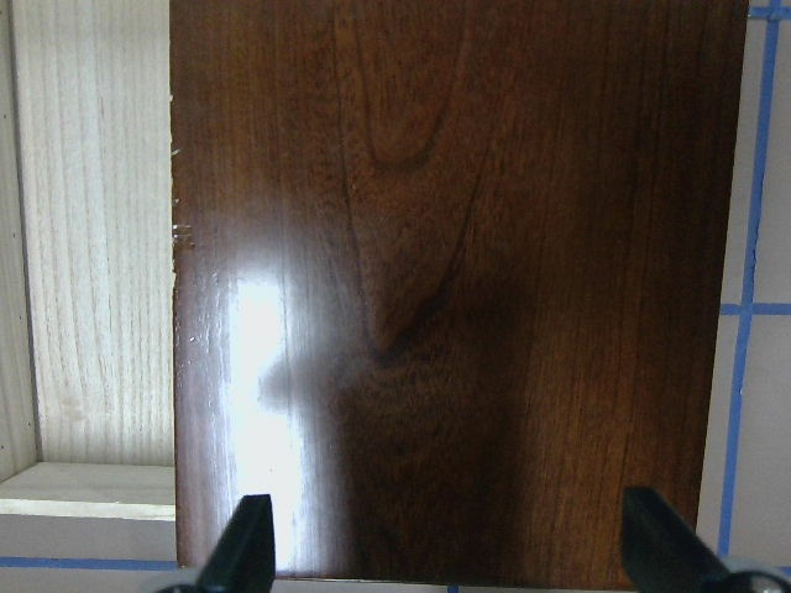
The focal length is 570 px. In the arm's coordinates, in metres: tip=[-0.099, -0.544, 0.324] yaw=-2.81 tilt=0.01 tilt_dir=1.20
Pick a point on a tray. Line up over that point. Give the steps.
Tray: at (92, 246)
Going straight down, the gripper lands at: (426, 389)
Gap right in the image: about -0.270 m
Gap up in the image: about 0.067 m
Image right, in the arm's axes = (cos(yaw), sin(yaw)) = (cos(-2.81), sin(-2.81)) = (-0.946, -0.326)
Image up, in the arm's axes = (-sin(yaw), cos(yaw)) = (0.326, -0.946)
Move = gap right * image right + gap up * image up = -0.270 * (-0.946, -0.326) + 0.067 * (0.326, -0.946) = (0.277, 0.025) m
Target = tip + move = (-0.099, -0.544) + (0.277, 0.025) = (0.178, -0.519) m
Distance to move = sqrt(0.277^2 + 0.025^2) = 0.278 m
Already lined up (within 0.02 m)? 0.278 >= 0.02, so no
